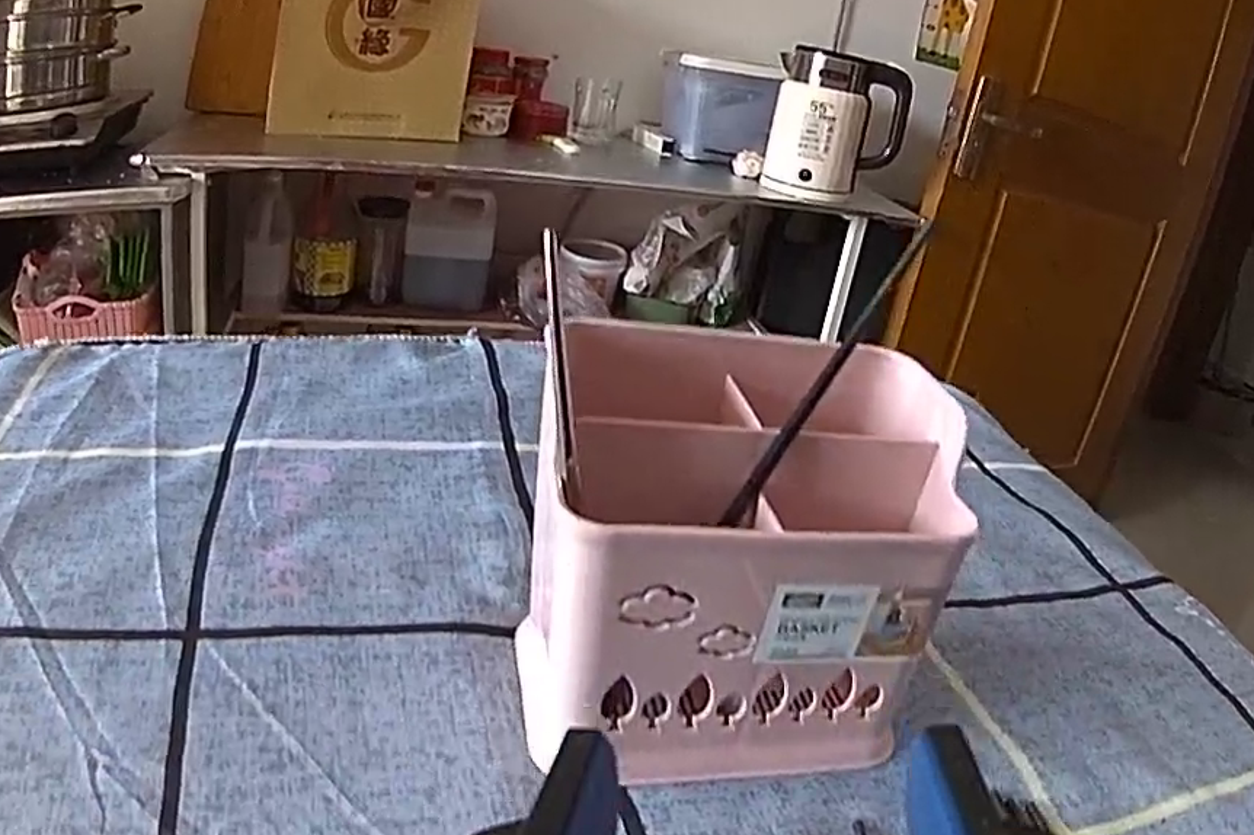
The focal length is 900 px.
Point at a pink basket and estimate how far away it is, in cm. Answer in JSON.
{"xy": [765, 648], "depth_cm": 30.7}
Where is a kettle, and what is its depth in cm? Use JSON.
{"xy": [813, 154], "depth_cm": 128.5}
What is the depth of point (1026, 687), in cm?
41.3
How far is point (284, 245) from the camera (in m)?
1.312
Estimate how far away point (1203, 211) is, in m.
1.766
